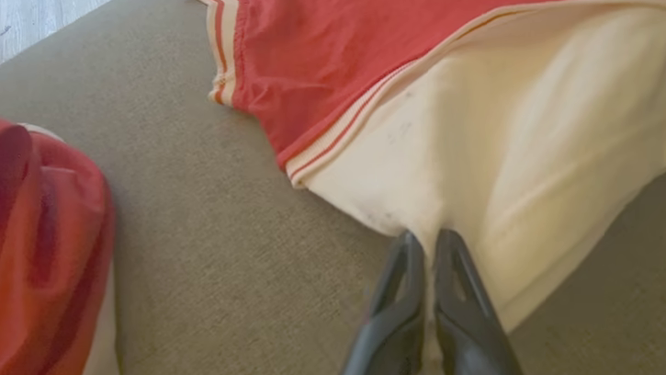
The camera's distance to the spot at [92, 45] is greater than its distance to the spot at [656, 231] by 0.170 meters.
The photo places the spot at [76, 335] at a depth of 0.172 meters.
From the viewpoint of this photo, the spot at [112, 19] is 0.322 meters away.
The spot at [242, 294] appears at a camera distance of 0.177 meters.
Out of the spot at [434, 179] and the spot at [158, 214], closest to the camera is the spot at [434, 179].
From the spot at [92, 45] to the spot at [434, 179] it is 0.276 meters.
